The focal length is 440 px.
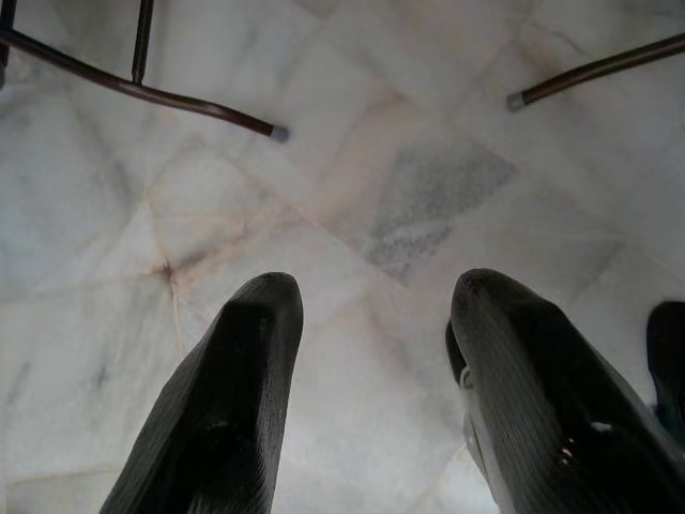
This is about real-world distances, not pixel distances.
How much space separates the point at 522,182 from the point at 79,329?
0.818 meters

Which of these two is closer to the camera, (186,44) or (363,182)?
(363,182)

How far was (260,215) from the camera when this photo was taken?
74.7 cm

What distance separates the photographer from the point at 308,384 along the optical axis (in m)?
0.694

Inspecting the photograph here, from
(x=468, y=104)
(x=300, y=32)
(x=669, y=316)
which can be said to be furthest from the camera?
(x=300, y=32)

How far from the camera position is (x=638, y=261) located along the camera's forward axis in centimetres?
62.1

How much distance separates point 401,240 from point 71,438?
687 mm

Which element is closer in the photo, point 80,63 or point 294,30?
point 80,63

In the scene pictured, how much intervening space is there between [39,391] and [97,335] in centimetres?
16.0

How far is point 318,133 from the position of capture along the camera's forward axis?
0.747m

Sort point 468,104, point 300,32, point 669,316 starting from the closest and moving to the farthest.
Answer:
1. point 669,316
2. point 468,104
3. point 300,32

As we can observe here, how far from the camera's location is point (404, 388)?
0.663m

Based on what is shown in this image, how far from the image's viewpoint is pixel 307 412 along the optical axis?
0.689m

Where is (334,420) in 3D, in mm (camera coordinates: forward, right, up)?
(678, -15, -253)

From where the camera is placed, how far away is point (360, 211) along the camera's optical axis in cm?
71.3

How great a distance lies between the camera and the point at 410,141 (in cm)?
71.2

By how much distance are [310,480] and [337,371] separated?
17.3 centimetres

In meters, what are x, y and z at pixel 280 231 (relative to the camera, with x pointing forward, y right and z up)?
(0.736, -0.107, 0.045)

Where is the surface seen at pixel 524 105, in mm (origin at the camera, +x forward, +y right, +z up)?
(684, 287, 243)

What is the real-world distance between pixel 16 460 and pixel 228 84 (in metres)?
0.798

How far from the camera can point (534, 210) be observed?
65.9 cm

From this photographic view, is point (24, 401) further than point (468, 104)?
Yes

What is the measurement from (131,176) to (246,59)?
311mm
